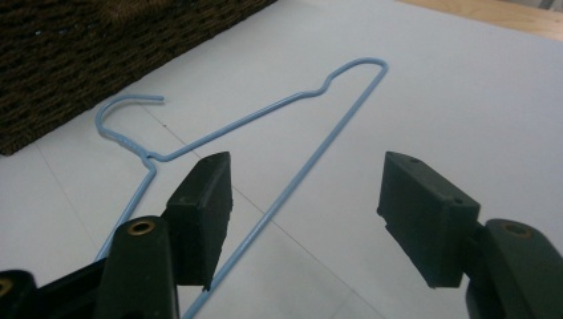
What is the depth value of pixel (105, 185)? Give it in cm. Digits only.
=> 22.3
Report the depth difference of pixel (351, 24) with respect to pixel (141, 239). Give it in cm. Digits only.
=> 25.9
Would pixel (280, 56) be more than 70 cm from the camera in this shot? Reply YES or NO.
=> NO
